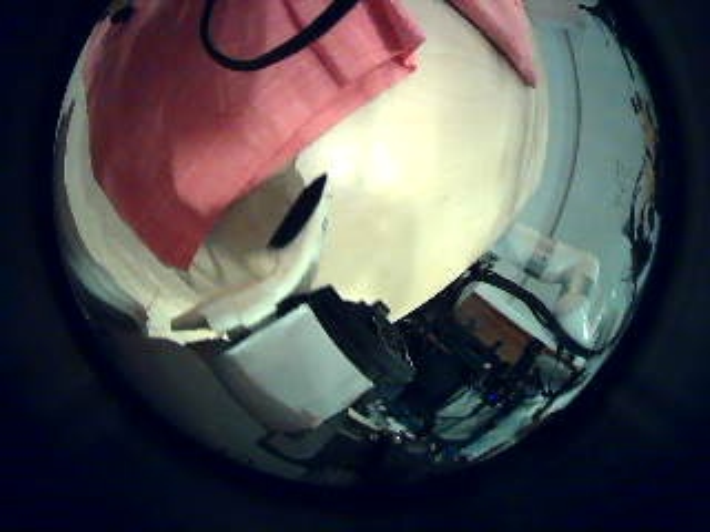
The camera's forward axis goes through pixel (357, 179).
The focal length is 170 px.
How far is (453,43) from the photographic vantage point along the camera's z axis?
8.3 cm

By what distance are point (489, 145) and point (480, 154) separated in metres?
0.020

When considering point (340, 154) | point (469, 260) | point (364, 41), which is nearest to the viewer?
point (364, 41)

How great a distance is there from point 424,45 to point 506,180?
0.218 meters

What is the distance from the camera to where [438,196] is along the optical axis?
0.376 feet

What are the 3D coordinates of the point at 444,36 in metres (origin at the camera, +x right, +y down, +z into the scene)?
(0.057, -0.093, 0.079)

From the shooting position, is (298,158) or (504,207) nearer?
(298,158)

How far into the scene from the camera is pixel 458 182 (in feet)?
0.403

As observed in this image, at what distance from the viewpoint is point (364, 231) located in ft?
0.308

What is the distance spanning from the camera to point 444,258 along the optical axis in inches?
6.09

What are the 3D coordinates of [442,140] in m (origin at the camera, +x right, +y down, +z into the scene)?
(0.055, -0.025, 0.101)

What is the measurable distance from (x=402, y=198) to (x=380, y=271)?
0.191 ft

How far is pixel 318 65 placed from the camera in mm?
52

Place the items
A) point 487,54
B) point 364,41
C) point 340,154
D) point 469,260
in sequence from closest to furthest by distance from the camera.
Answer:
point 364,41 < point 340,154 < point 487,54 < point 469,260

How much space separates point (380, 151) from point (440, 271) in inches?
6.42

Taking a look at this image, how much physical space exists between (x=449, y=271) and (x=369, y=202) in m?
0.171

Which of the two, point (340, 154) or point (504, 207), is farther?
point (504, 207)

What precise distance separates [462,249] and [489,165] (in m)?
0.103

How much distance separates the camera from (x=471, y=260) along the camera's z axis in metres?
0.207

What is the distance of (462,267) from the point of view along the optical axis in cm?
19.6

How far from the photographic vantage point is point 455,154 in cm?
11.1

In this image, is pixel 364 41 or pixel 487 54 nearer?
pixel 364 41

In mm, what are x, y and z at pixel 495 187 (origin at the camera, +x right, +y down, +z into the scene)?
(168, 10, 168)
